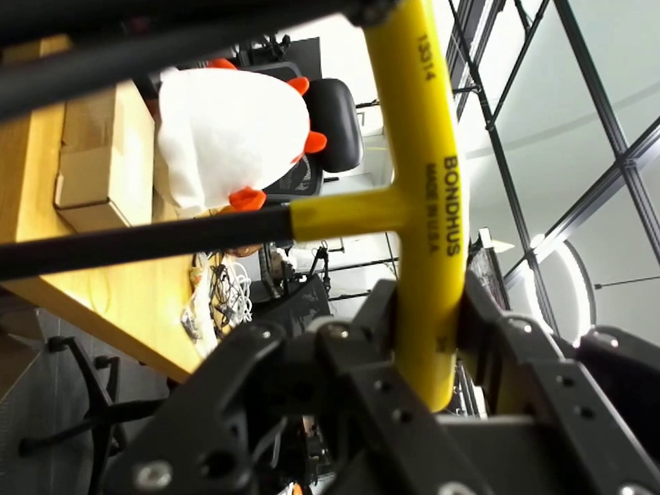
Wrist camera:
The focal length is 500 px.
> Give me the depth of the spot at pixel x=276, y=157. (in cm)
Close to 62.7 centimeters.
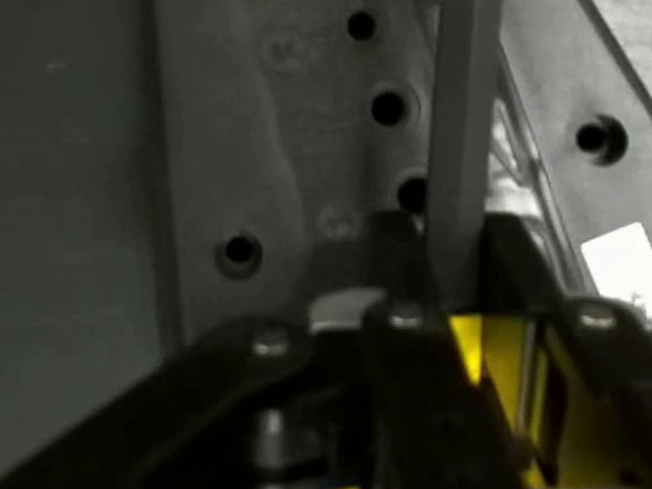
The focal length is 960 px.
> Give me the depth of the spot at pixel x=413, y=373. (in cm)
Close to 11.2 centimeters.
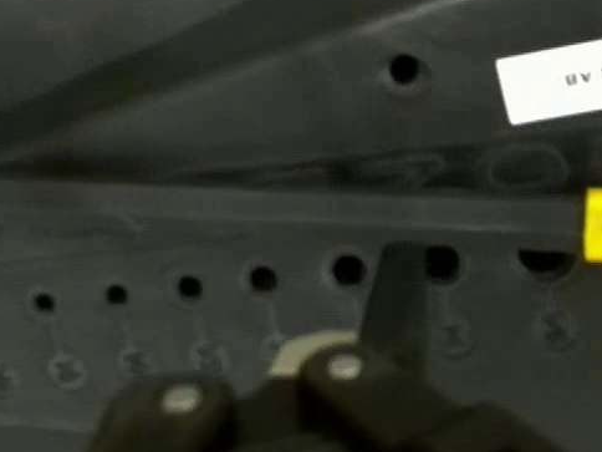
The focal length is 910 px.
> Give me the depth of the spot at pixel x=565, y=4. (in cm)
Close to 14.9 centimeters.
